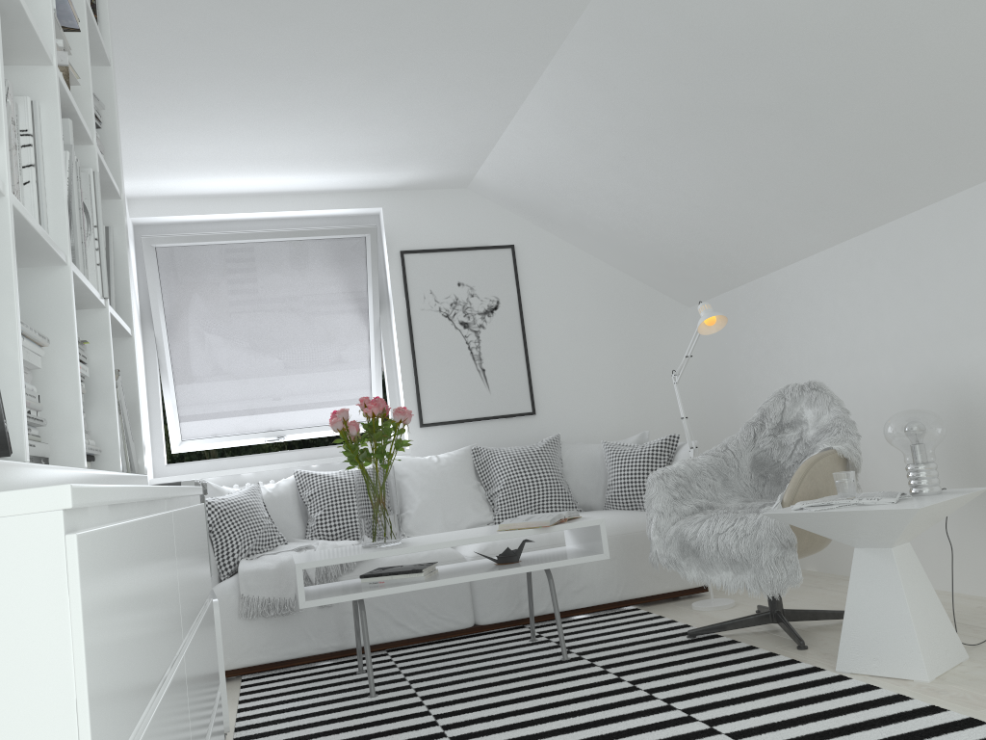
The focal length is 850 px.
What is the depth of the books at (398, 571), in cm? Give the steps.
Opposite edges: (360, 576), (435, 568)
True size ≈ 30.2 cm
Size in the image = √((435 − 360)² + (576 − 568)²) = 75 px
Depth = focal length × true size ÷ size in the image = 850 × 30.2 ÷ 75 = 342.3 cm
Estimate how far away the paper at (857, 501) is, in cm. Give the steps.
Opposite edges: (792, 505), (908, 495)
True size ≈ 37.2 cm
Size in the image = √((908 − 792)² + (505 − 495)²) = 116 px
Depth = focal length × true size ÷ size in the image = 850 × 37.2 ÷ 116 = 272.6 cm
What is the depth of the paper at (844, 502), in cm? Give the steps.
Opposite edges: (791, 506), (908, 496)
True size ≈ 37.6 cm
Size in the image = √((908 − 791)² + (506 − 496)²) = 117 px
Depth = focal length × true size ÷ size in the image = 850 × 37.6 ÷ 117 = 273.2 cm
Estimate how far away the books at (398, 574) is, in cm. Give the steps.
Opposite edges: (360, 577), (437, 570)
True size ≈ 30.5 cm
Size in the image = √((437 − 360)² + (577 − 570)²) = 77 px
Depth = focal length × true size ÷ size in the image = 850 × 30.5 ÷ 77 = 336.7 cm
